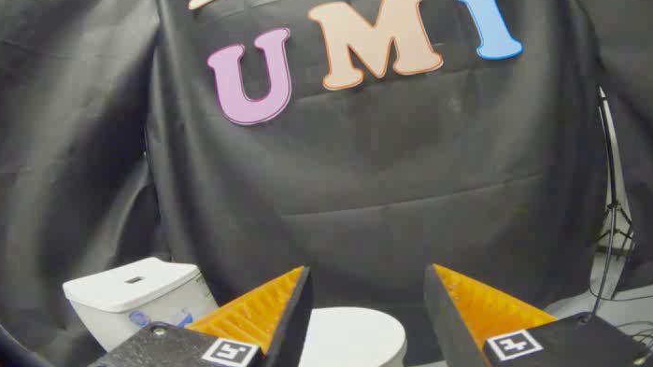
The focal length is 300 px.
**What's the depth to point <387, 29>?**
Approximately 72.3 centimetres.

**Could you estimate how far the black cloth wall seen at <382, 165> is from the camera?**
Approximately 76.3 centimetres.

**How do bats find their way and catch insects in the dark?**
Many bats make high-pitched calls and listen for the echoes that bounce back.

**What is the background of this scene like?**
A dark, wrinkled sheet hangs across the back with large colourful letters on it.

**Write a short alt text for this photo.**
Gripper facing a lettered dark backdrop

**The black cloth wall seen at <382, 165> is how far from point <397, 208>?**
Approximately 13.5 centimetres.

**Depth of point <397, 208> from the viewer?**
Approximately 76.6 centimetres.

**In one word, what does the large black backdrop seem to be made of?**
Fabric

